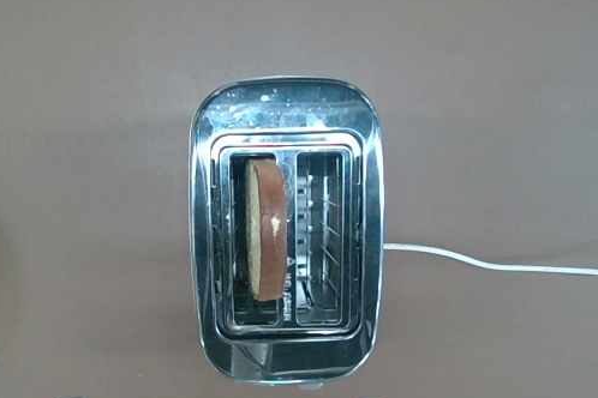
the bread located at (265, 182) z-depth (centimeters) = 31.9
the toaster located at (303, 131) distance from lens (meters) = 0.357
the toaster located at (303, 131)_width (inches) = 6.1
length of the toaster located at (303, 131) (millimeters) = 248
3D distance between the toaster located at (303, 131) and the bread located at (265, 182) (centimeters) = 6.5
